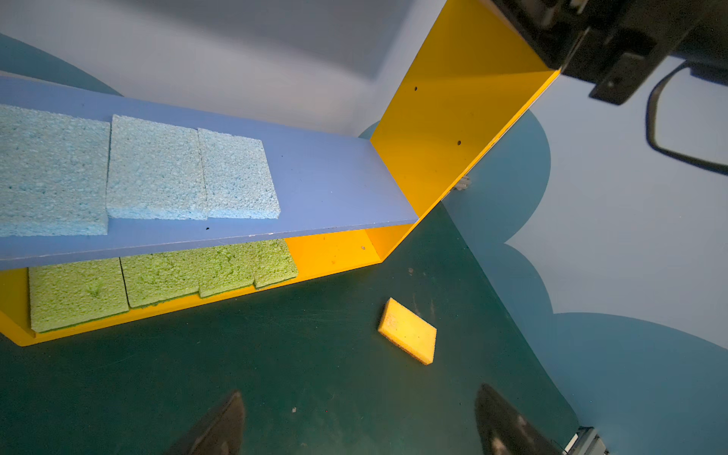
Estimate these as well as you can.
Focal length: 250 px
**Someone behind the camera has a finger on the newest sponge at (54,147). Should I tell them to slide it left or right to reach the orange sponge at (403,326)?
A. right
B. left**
A. right

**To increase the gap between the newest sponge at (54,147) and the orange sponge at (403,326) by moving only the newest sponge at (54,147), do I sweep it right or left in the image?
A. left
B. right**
A. left

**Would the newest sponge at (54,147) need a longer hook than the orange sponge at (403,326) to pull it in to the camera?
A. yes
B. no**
B. no

